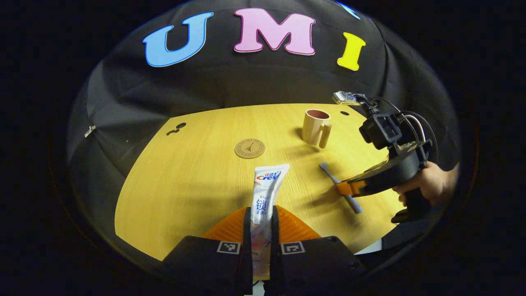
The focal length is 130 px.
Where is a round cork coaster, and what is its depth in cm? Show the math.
Pixel: (250, 149)
Edges: (234, 148), (264, 148)
Apparent span = 264 - 234 = 30 px
Real span ≈ 9.0 cm
Depth = focal length * real span / apparent span = 130 * 9.0 / 30 = 39.0 cm
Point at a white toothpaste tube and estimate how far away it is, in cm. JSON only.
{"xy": [266, 193], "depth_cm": 13.7}
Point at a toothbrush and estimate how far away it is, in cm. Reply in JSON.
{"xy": [333, 176], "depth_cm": 27.5}
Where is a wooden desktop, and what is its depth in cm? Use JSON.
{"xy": [197, 172], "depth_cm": 31.3}
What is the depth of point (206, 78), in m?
0.456
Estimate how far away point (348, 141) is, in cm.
37.5
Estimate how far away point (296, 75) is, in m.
0.511
